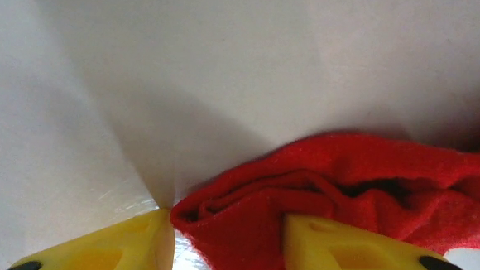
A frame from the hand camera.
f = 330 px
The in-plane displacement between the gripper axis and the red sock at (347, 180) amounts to 3.0cm to the right and 2.0cm up.
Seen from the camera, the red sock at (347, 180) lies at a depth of 8.1cm.
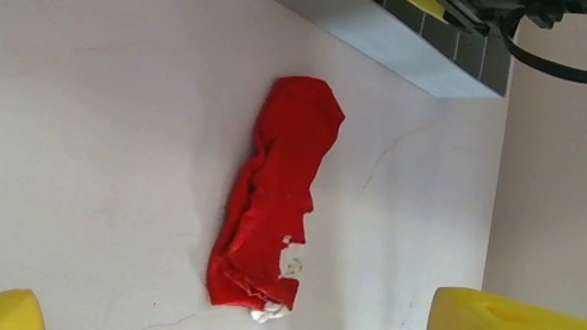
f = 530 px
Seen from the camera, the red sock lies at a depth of 43.7cm.
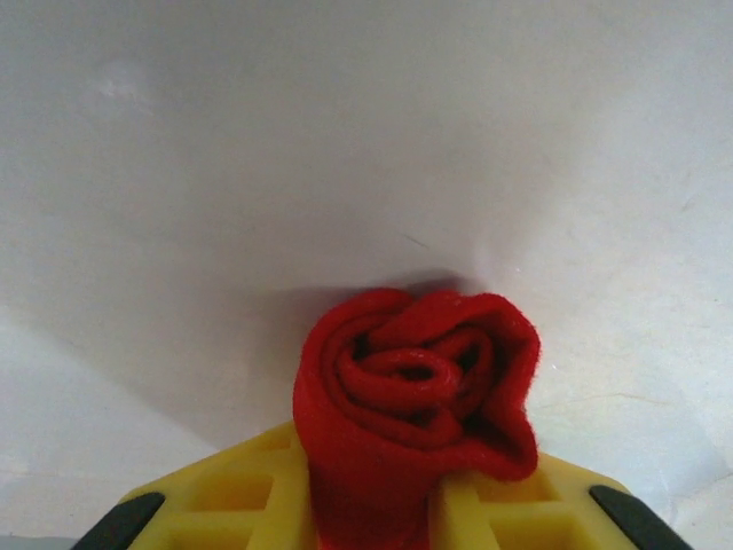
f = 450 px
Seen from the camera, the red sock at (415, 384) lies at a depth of 7.1cm.
